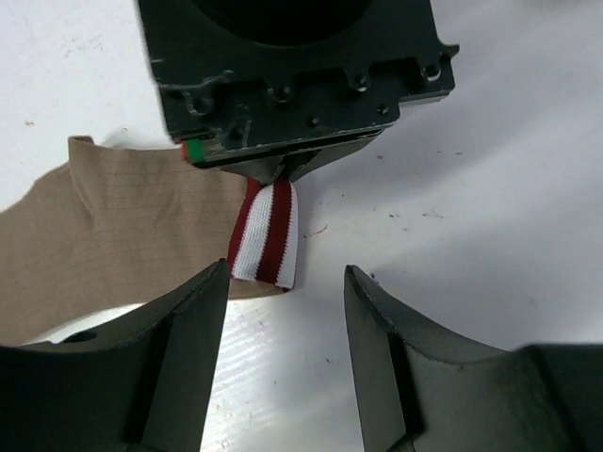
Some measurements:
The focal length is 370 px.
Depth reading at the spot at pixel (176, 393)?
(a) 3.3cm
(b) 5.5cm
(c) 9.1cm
c

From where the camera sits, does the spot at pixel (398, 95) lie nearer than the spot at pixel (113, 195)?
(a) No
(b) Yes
b

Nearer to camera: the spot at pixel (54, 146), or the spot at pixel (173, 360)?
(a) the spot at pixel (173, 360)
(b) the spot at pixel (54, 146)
a

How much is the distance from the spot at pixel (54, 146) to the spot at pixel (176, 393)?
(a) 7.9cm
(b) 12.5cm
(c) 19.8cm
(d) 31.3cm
c

